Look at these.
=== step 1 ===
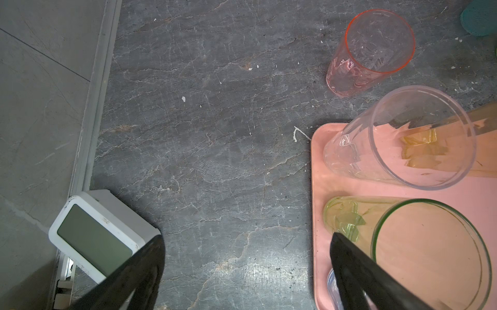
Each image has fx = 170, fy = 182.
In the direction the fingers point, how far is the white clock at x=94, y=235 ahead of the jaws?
Roughly 4.1 inches.
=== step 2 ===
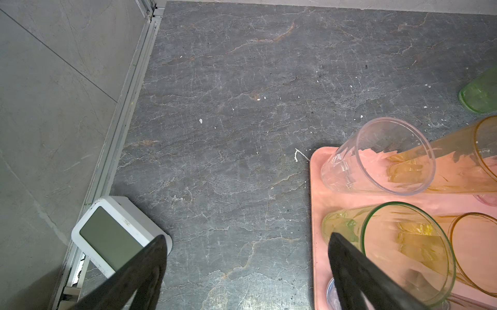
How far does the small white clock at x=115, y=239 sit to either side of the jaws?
About 7.7 inches to the left.
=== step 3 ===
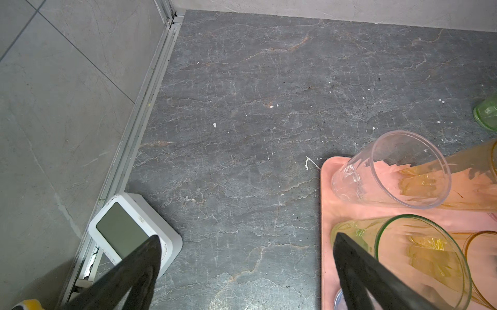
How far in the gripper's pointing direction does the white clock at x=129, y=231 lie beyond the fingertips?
Still 5.0 inches.
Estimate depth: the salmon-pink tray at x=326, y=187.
12.7 inches, roughly.
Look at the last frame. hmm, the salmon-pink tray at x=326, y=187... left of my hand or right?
Right, as far as I can tell.
